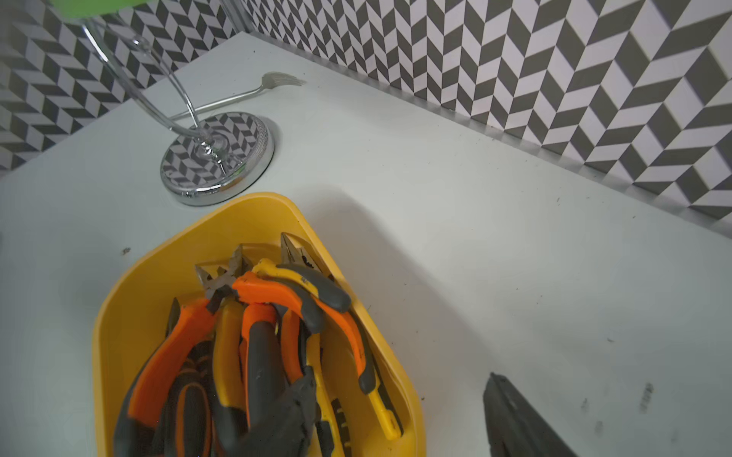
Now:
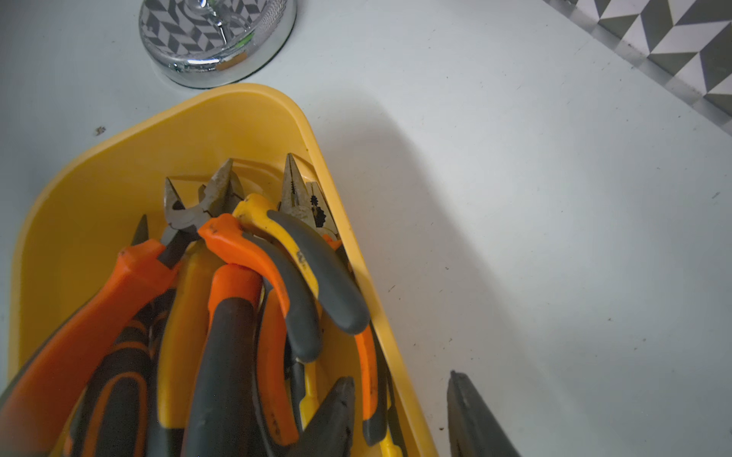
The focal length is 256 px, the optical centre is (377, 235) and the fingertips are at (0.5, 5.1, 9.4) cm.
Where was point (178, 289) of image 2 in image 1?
[217, 331]
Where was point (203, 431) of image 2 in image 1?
[259, 381]
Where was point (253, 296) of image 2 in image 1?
[272, 319]
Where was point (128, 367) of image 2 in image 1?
[191, 381]
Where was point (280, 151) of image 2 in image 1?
[276, 232]
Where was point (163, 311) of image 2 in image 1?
[203, 355]
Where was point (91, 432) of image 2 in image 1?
[174, 416]
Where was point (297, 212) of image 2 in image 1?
[295, 264]
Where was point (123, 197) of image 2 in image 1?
[164, 284]
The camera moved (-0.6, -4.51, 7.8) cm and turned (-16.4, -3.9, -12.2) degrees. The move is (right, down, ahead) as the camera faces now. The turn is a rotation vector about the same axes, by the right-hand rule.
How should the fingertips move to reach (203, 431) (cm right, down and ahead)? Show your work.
Match in image 1: (259, 381)
Lens distortion: small
Corrected for the turn = (259, 381) rotated by (16.4, 3.9, 12.2) degrees = (272, 271)
Shift in y = 271 − 431 = -160 px
Pixels from centre = 271 − 235 = 36 px
Depth = (focal length × move down − pixels from centre × move ahead) / shift = (256 × (-4.51) − 36 × 7.8) / (-160) = (-1154.56 − 280.8) / (-160) = -1435.36 / (-160) = 9.0 cm
Right of the camera ≈ -6.1 cm
Down from the camera ≈ 6.4 cm
From the fingertips = (right, down, depth) − fingertips = (-6.1, 6.4, 9.0) − (0.5, 5.1, 9.4) = (-6.6, 1.3, -0.4) cm
Between the fingers? no
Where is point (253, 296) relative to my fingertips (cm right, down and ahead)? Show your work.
Match in image 1: (272, 319)
Lens distortion: small
Corrected for the turn = (272, 319) rotated by (16.4, 3.9, 12.2) degrees = (289, 222)
Shift in y = 222 − 296 = -74 px
Pixels from centre = 222 − 235 = -13 px
Depth = (focal length × move down − pixels from centre × move ahead) / shift = (256 × (-4.51) − (-13) × 7.8) / (-74) = (-1154.56 − (-101.4)) / (-74) = -1053.16 / (-74) = 14.2 cm
Right of the camera ≈ -6.9 cm
Down from the camera ≈ 3.1 cm
From the fingertips = (right, down, depth) − fingertips = (-6.9, 3.1, 14.2) − (0.5, 5.1, 9.4) = (-7.4, -2.0, 4.8) cm
Between the fingers? no
